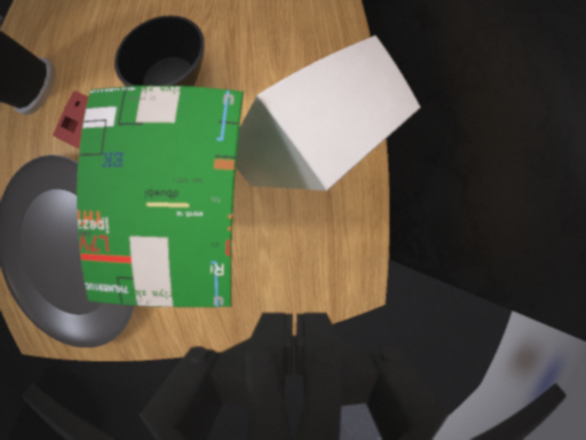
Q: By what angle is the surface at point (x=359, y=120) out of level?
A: 0°
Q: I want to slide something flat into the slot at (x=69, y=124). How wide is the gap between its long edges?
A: 13 mm
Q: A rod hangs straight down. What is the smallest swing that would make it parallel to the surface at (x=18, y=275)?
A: 65°
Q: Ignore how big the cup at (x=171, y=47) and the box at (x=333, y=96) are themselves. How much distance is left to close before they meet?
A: 86 mm
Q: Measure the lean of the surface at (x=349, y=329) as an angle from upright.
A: 90°
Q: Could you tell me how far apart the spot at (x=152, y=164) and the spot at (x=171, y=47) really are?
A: 267 mm
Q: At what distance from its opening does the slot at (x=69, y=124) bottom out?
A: 17 mm
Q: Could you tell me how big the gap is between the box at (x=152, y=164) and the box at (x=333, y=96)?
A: 7 mm
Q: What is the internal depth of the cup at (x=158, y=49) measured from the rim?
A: 78 mm
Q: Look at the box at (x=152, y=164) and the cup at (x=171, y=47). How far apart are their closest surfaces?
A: 55 mm
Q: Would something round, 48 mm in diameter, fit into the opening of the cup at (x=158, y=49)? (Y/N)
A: Y
